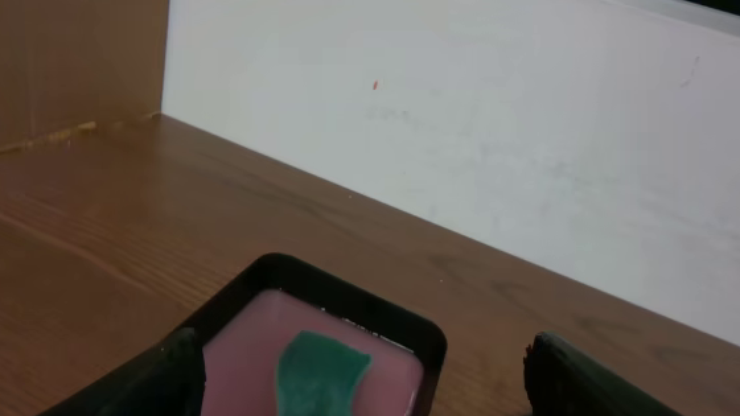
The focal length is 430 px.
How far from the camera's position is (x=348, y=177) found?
0.66 meters

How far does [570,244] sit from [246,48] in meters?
0.55

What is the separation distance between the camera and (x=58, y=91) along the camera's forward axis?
1.748 ft

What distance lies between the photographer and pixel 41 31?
48.5cm

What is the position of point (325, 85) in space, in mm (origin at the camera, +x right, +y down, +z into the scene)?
(-64, -179, 619)

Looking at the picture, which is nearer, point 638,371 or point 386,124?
point 638,371

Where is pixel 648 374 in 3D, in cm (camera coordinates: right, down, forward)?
(31.0, 18.6, 48.0)

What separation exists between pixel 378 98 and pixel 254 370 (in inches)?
15.90

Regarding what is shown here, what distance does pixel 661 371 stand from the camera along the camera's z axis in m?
0.49

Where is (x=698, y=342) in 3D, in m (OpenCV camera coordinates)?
(0.433, 0.177, 0.566)

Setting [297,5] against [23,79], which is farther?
[297,5]

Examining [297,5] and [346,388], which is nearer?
[346,388]

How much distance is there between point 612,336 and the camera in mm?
524

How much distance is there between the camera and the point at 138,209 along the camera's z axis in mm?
476

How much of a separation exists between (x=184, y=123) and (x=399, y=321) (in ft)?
1.72

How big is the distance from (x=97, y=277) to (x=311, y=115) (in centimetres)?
36.9

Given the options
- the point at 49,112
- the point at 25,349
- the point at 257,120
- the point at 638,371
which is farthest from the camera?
the point at 257,120

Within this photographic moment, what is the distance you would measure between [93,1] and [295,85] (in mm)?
272

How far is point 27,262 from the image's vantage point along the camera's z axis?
0.37m

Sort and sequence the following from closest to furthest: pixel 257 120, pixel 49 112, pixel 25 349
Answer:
pixel 25 349 → pixel 49 112 → pixel 257 120

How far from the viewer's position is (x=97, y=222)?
0.44 m

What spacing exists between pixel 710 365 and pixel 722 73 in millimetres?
351

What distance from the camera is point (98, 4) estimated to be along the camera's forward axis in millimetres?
538
